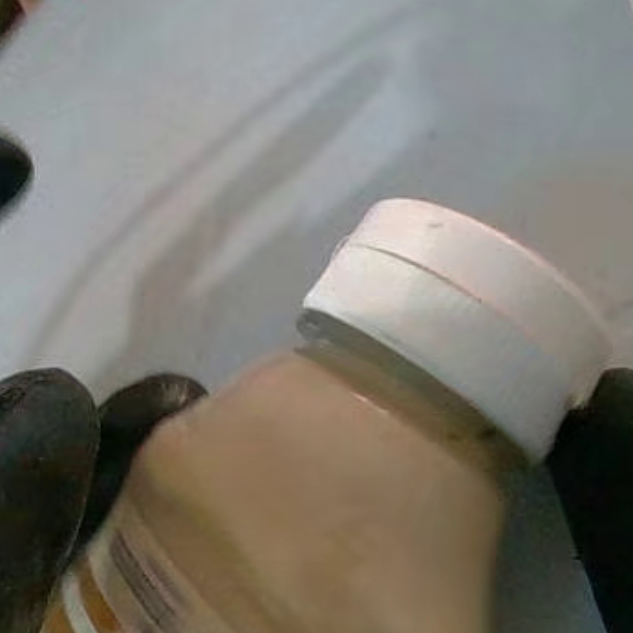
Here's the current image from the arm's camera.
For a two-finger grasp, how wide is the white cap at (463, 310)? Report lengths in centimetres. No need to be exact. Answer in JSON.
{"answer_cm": 2}
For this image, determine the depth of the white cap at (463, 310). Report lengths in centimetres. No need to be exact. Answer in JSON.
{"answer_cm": 8}
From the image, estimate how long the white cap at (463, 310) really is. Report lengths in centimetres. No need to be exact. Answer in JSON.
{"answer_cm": 3}
